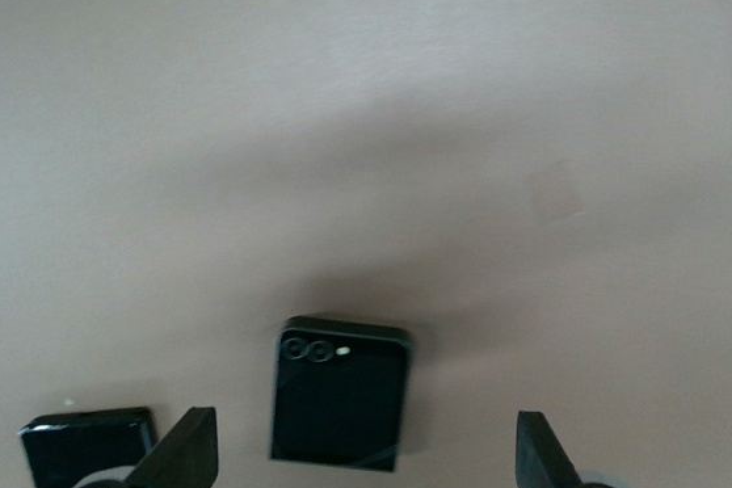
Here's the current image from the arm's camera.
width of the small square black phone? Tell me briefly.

70 millimetres

